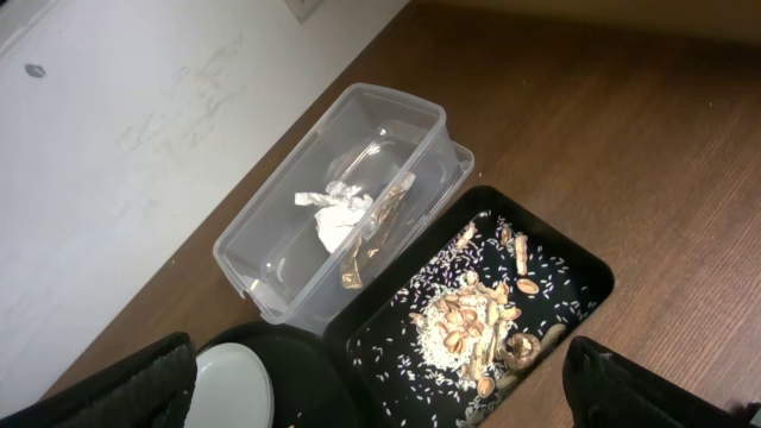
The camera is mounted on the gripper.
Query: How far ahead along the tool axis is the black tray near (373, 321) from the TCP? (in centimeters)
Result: 30.2 cm
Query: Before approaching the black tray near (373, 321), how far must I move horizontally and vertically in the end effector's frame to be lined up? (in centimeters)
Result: left 0.6 cm, down 24.5 cm
